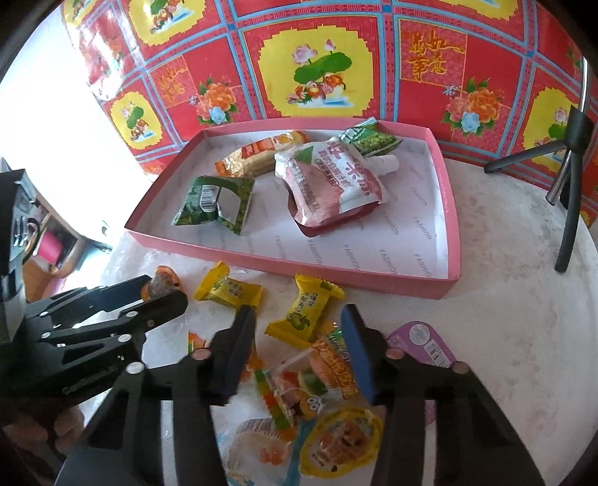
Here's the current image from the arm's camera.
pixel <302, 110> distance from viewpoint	0.22m
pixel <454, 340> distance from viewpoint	0.11m
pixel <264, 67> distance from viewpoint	0.18m
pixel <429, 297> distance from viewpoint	0.13m
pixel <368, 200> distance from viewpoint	0.15m
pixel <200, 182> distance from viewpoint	0.17m
